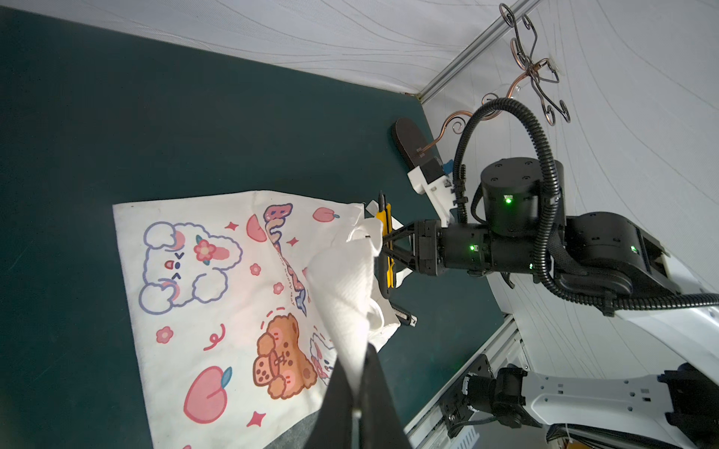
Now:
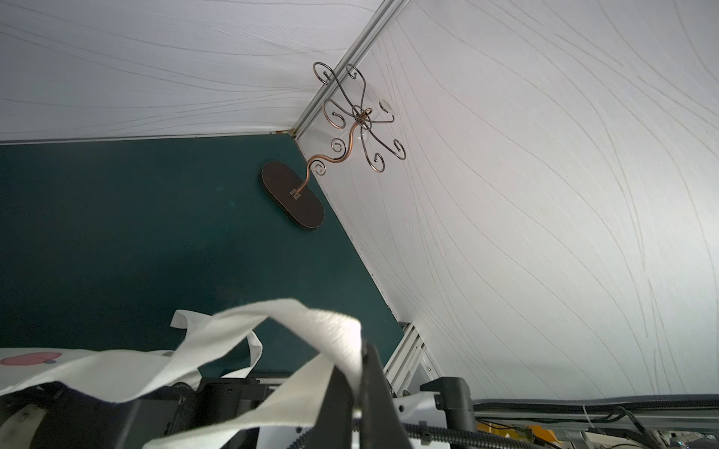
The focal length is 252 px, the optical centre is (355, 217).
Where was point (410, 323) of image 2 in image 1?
[510, 314]
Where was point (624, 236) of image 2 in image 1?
out of view
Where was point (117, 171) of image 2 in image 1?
[294, 96]
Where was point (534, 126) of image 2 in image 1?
out of view
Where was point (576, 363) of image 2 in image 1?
out of view
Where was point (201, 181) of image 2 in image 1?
[348, 121]
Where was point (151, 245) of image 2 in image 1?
[313, 163]
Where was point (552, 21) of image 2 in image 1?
out of view
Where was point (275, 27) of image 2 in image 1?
out of view
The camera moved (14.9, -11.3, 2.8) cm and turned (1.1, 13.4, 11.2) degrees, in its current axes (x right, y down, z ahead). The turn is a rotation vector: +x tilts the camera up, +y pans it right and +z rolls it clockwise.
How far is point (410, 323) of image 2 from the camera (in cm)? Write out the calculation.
Match in image 1: (510, 314)
Lens distortion: small
Corrected for the turn = (510, 314) rotated by (-1.1, -13.4, -11.2) degrees = (453, 285)
Disparity in x = 453 - 410 = 43 px
Pixels from centre = 453 - 355 = 98 px
Depth = (focal length * move right - pixels from centre * move ahead) / disparity = (252 * 14.9 - 98 * 2.8) / 43 = (3754.8 - 274.4) / 43 = 3480.4 / 43 = 80.9 cm
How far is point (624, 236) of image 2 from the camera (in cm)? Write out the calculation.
Match in image 1: out of view, so can't triangulate
Depth by eye ≈ 47.7 cm
